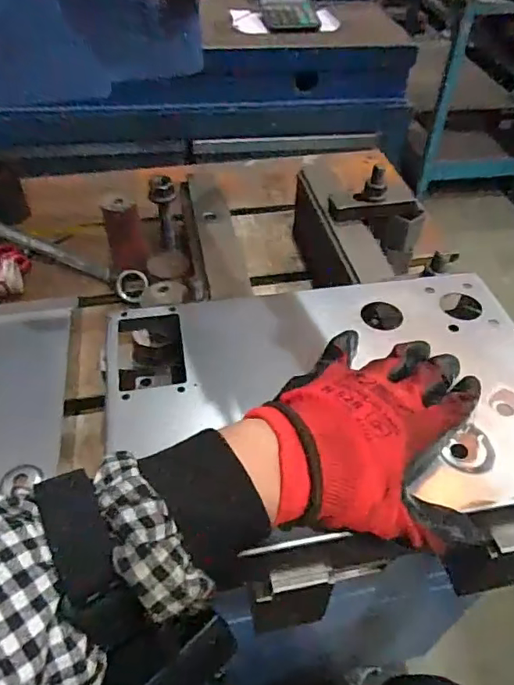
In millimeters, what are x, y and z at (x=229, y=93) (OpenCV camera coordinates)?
(-57, -521, 1109)

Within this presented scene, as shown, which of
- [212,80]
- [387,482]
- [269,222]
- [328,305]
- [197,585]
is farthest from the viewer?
[212,80]

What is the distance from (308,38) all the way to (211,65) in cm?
23.9

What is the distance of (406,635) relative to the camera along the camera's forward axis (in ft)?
3.038

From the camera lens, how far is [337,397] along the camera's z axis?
0.275m

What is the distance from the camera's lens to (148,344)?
44.1 cm

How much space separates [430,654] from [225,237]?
2.866 ft

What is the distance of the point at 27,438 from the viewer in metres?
0.548

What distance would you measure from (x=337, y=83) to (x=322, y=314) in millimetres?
951

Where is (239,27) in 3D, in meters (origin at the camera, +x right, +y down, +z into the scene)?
(-0.038, -0.699, 1.182)

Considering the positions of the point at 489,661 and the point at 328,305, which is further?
the point at 489,661

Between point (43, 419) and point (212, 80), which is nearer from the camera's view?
point (43, 419)

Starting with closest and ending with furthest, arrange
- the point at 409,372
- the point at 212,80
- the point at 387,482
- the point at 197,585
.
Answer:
1. the point at 197,585
2. the point at 387,482
3. the point at 409,372
4. the point at 212,80

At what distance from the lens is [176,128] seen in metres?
1.105

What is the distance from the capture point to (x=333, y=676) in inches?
34.69

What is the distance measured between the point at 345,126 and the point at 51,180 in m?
0.744

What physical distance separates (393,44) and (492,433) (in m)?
1.062

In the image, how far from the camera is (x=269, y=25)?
3.834ft

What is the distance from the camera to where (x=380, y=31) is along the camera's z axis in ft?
3.741

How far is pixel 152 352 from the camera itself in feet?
1.448

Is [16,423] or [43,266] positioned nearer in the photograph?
[16,423]

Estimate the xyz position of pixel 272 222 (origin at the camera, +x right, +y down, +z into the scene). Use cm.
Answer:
(2.1, -16.4, 71.9)

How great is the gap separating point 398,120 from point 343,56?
0.190 meters
